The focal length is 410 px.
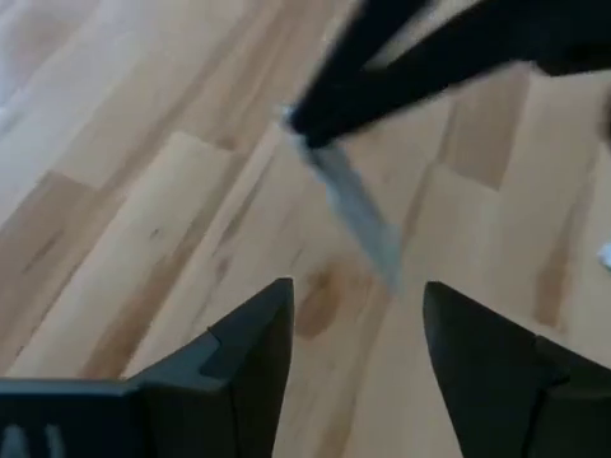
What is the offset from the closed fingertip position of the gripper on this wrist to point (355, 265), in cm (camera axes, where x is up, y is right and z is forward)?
(0.2, 0.9, 9.6)

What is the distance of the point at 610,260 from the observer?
0.21 metres

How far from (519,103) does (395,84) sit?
0.21 m

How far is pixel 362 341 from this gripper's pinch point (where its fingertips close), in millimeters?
89

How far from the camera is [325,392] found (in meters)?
0.18

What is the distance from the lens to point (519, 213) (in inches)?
8.68

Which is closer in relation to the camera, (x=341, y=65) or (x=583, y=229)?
(x=341, y=65)

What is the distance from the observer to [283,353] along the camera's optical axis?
87 mm

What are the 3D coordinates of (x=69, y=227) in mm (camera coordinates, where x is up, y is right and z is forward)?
(1, -114, 206)

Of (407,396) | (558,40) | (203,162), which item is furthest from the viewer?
(203,162)

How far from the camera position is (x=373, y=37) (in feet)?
0.25

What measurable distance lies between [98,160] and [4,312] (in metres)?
0.08

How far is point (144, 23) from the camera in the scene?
10.21 inches

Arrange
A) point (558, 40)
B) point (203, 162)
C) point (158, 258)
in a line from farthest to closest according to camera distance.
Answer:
point (203, 162) → point (158, 258) → point (558, 40)

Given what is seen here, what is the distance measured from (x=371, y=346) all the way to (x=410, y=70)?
142mm

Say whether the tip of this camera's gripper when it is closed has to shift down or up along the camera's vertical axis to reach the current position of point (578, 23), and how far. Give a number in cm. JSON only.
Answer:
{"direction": "up", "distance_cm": 5.7}

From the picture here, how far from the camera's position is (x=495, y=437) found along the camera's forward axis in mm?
69

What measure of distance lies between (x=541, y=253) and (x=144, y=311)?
201mm

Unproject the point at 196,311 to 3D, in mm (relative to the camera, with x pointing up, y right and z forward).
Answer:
(-38, -50, 193)

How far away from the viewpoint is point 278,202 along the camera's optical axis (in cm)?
21.6

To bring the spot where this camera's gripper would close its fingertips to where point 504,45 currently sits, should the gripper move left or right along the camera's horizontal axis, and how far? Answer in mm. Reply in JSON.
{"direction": "right", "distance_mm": 20}

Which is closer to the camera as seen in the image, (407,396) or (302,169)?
(407,396)

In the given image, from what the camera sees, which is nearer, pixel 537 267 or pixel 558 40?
pixel 558 40

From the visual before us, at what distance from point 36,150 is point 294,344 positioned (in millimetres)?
167

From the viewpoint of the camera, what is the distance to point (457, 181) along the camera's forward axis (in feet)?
0.74

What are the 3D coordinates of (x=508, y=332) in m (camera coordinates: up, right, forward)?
(-0.019, 0.037, 0.072)

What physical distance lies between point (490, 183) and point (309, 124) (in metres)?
0.18
